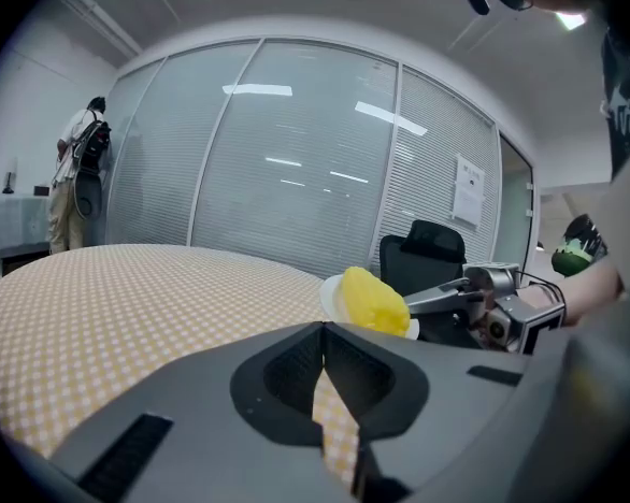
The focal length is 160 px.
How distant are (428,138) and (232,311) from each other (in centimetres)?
139.1

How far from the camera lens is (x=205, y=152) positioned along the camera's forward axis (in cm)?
77.3

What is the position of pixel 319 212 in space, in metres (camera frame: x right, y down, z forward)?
(0.026, -0.213, 0.861)

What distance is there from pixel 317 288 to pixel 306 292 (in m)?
0.069

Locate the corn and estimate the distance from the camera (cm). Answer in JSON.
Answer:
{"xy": [372, 299], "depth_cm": 13.2}

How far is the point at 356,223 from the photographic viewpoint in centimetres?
87.8

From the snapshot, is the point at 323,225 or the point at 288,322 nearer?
the point at 288,322

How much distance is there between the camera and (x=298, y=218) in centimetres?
86.1

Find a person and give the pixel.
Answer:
(79, 174)

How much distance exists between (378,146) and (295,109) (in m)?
0.553

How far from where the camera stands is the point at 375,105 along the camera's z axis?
779 mm

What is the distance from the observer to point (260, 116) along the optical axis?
764 mm

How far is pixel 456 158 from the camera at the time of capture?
84.1 centimetres

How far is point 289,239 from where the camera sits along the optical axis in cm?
87.4

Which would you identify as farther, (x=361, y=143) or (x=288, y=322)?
(x=361, y=143)

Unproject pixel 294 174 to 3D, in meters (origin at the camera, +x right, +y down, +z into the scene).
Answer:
(-0.115, -0.420, 0.827)

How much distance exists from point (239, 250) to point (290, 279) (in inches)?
18.02

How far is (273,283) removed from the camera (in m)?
0.513

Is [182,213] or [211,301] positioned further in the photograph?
[182,213]
